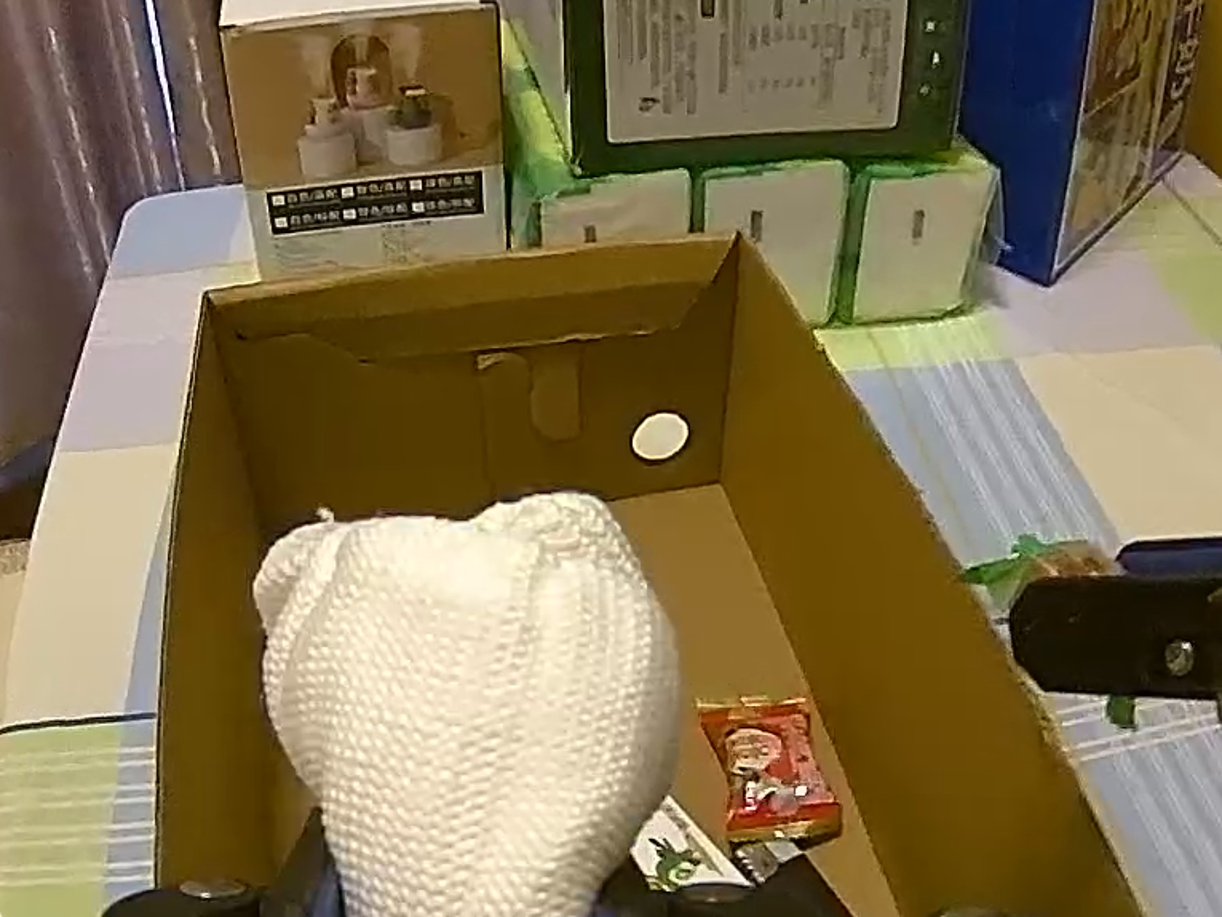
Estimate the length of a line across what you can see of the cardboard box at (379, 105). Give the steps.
Physical span: about 13.1 cm
Edge pixels: (234, 121), (500, 92)
Apparent span = sqrt((500 - 234)^2 + (121 - 92)^2) = 268 px
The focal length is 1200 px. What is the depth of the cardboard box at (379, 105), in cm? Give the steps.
Depth = focal length * physical span / apparent span = 1200 * 13.1 / 268 = 58.7 cm
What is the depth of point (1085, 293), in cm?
64.3
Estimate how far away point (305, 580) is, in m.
0.140
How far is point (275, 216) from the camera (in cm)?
59.1
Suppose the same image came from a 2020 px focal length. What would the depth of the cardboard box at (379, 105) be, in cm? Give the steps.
Depth = focal length * physical span / apparent span = 2020 * 13.1 / 268 = 98.7 cm
